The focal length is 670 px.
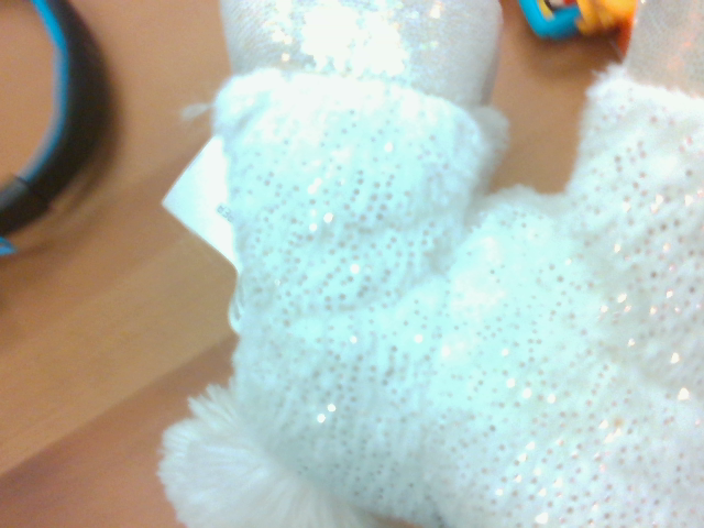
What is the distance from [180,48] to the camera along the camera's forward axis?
0.303 metres

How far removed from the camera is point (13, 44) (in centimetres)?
30.6

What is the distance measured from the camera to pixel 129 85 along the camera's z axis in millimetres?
303

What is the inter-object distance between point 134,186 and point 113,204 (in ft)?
0.039

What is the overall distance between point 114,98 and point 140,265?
0.079 meters

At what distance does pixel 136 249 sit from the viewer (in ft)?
0.943

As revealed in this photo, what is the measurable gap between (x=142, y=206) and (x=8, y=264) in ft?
0.208

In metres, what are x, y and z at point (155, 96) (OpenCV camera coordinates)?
(-0.088, -0.072, 0.300)

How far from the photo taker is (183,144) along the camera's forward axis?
295 millimetres

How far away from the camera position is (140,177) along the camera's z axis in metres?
0.294

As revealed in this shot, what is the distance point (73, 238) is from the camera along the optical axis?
0.956 feet

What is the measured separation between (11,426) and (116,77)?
0.157 m

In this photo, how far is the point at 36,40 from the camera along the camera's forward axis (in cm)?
30.6

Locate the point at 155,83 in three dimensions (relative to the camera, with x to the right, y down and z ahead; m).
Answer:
(-0.089, -0.078, 0.301)

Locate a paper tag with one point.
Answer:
(205, 205)
